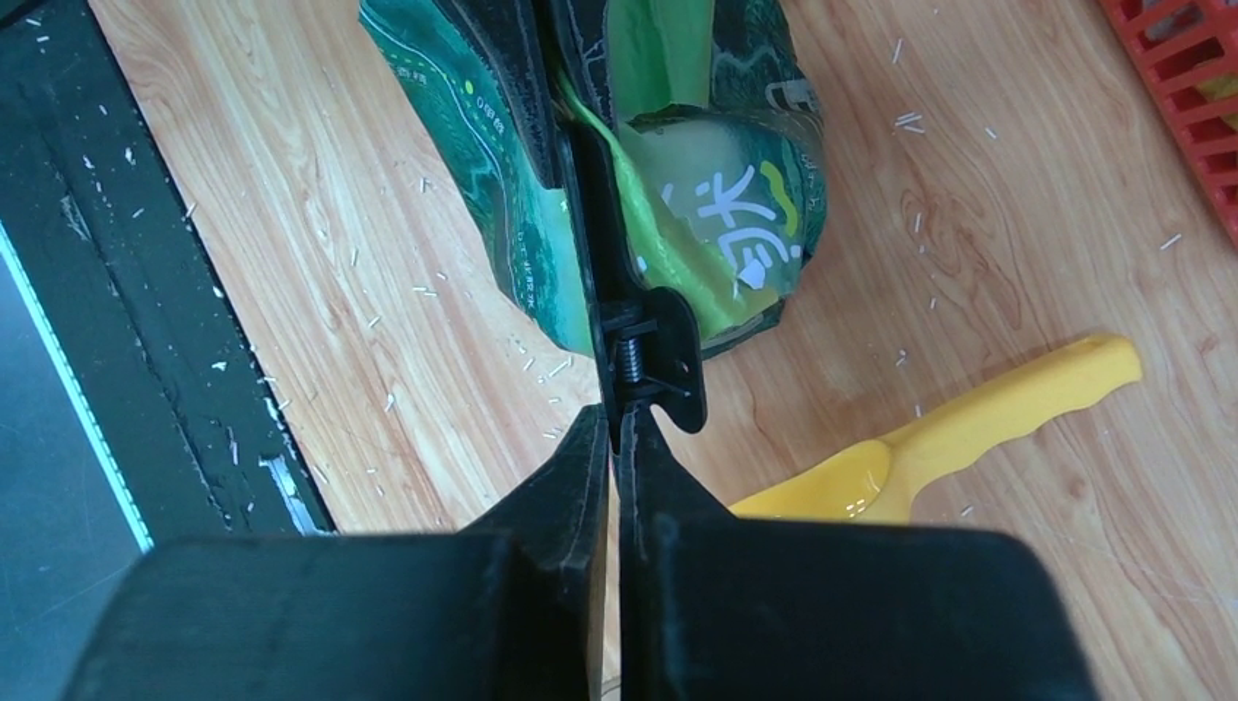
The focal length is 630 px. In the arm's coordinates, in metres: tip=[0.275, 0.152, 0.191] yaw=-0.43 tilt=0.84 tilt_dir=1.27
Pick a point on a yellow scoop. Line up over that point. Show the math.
Yellow scoop: pixel (866, 482)
Going straight down, the gripper lands at: (654, 364)
Offset right in the image: about 0.096 m
Offset up in the image: about -0.048 m
Image right, in the arm's axes = (cos(yaw), sin(yaw)) = (cos(-0.43), sin(-0.43)) = (0.909, -0.417)
Image up, in the arm's axes = (-sin(yaw), cos(yaw)) = (0.417, 0.909)
Move = offset right * image right + offset up * image up = 0.096 * (0.909, -0.417) + (-0.048) * (0.417, 0.909) = (0.067, -0.084) m
New position = tip + move = (0.275, 0.152) + (0.067, -0.084) = (0.342, 0.068) m
Distance to move = sqrt(0.067^2 + (-0.084)^2) = 0.107 m
Already lined up (within 0.02 m)? 0.107 >= 0.02, so no
